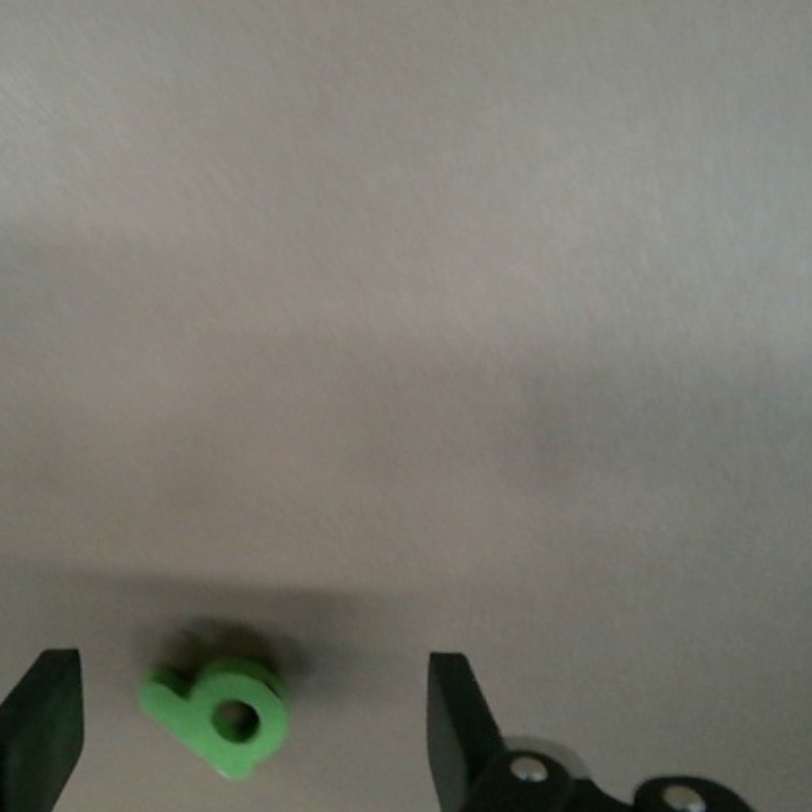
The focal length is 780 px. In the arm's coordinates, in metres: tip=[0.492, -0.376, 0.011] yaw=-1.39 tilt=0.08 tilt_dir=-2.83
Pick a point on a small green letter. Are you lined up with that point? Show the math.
Small green letter: at (220, 706)
Going straight down, the gripper lands at: (255, 686)
Error right in the image ≈ -0.008 m
Error up in the image ≈ -0.007 m
Image right, in the arm's axes = (cos(yaw), sin(yaw)) = (cos(-1.39), sin(-1.39)) = (0.180, -0.984)
Image up, in the arm's axes = (-sin(yaw), cos(yaw)) = (0.984, 0.180)
Move = error right · image right + error up · image up = -0.008 · (0.180, -0.984) + (-0.007) · (0.984, 0.180) = (-0.008, 0.007) m
Target = tip + move = (0.492, -0.376) + (-0.008, 0.007) = (0.484, -0.369) m
Length of the move = √((-0.008)² + 0.007²) = 0.011 m
Lined up (within 0.02 m)? 0.011 < 0.02, so yes
